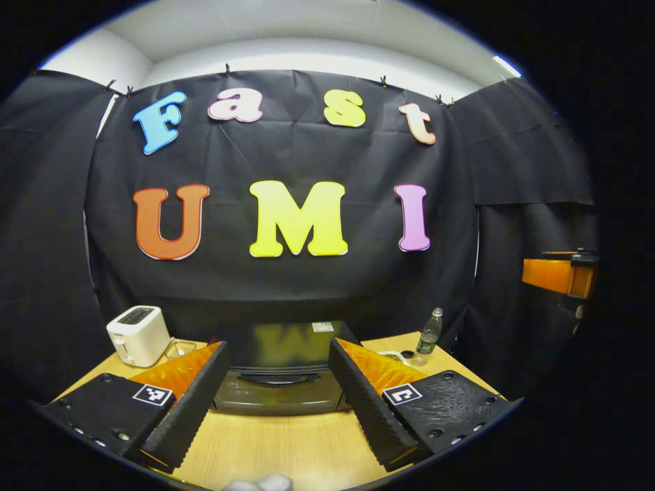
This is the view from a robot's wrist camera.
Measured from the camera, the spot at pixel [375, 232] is 76.4 cm away.
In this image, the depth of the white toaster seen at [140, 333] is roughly 35.0 cm.
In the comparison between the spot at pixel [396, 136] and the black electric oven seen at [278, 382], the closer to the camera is the black electric oven seen at [278, 382].
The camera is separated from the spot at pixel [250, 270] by 65.1 cm.
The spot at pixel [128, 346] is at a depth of 31.5 cm.
